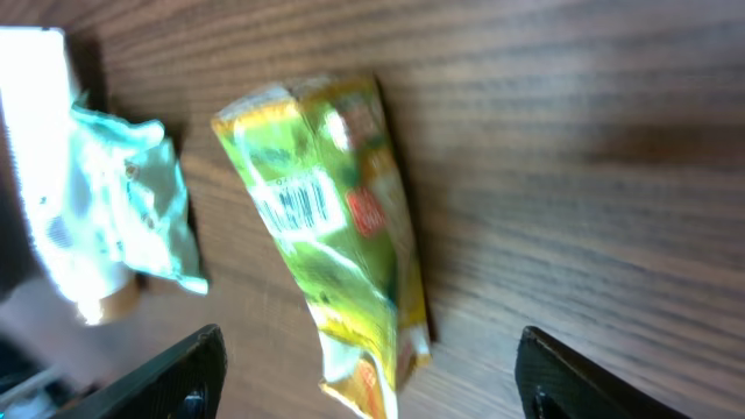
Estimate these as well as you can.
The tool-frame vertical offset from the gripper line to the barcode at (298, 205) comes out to 2.1 centimeters up.
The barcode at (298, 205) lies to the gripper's left.
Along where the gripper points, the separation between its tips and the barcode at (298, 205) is 3.9 centimeters.
